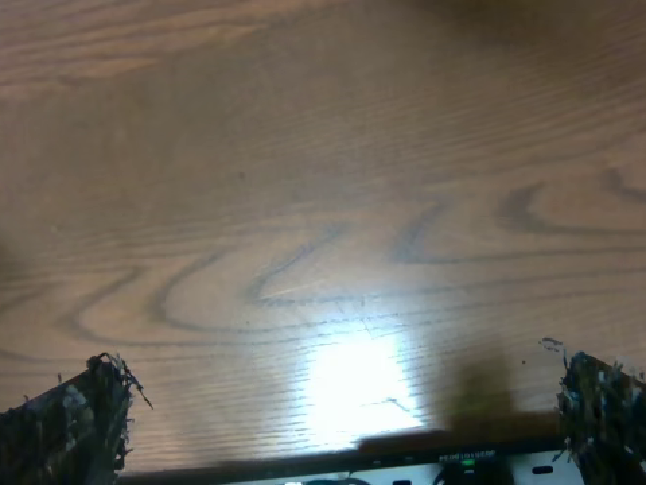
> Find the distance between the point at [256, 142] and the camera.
Maybe 38 centimeters.
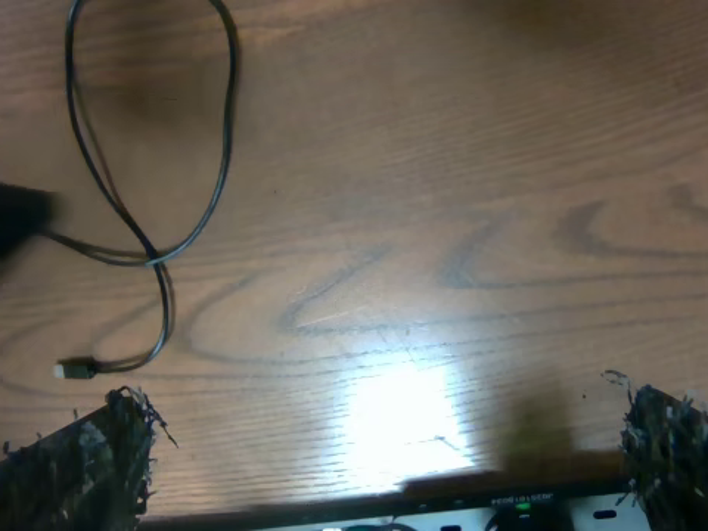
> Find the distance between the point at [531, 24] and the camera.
Maybe 34 centimeters.
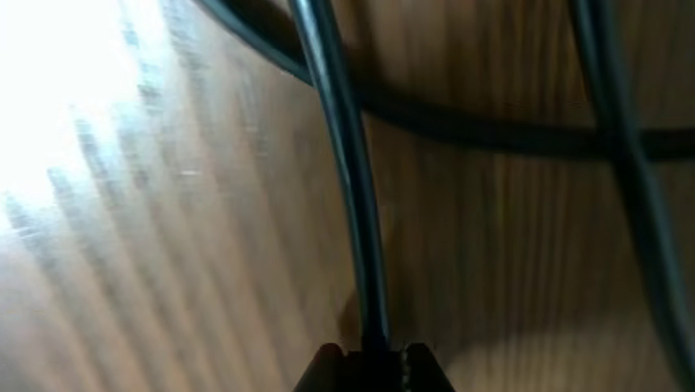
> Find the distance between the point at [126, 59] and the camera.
Maybe 7 centimeters.
